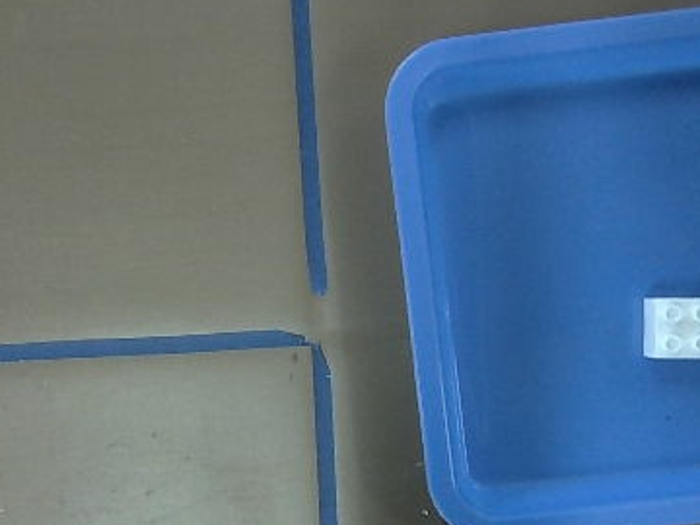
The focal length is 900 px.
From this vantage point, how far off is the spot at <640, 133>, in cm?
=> 51.0 cm
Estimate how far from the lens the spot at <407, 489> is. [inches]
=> 19.8 in
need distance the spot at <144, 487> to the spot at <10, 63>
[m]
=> 0.252 m
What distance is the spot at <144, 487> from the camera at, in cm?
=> 50.2 cm
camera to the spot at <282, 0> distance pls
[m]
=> 0.515 m
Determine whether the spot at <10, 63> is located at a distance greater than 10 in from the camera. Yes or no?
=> yes
